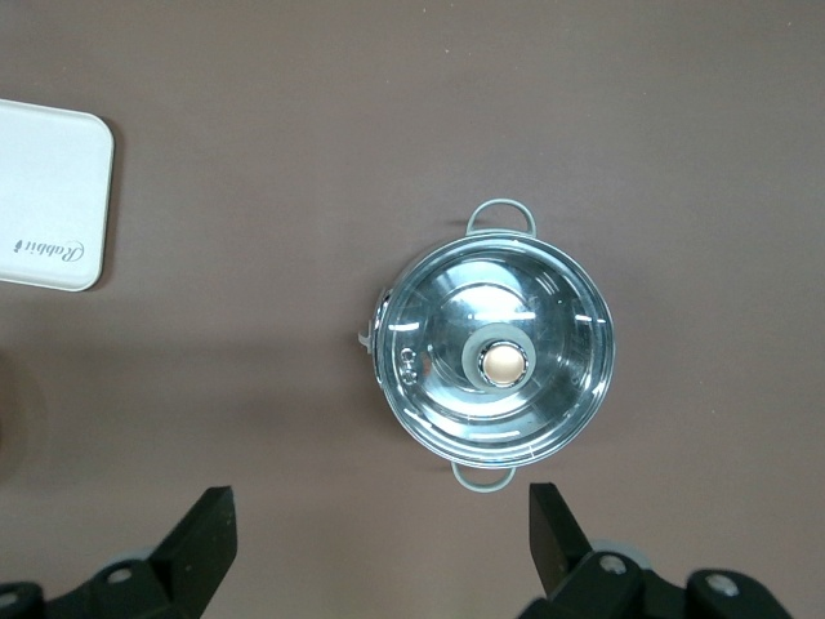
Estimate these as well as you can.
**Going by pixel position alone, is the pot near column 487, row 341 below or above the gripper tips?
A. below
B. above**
B

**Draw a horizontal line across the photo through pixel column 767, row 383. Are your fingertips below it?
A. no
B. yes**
B

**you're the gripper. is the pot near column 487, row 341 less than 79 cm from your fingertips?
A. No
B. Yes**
B

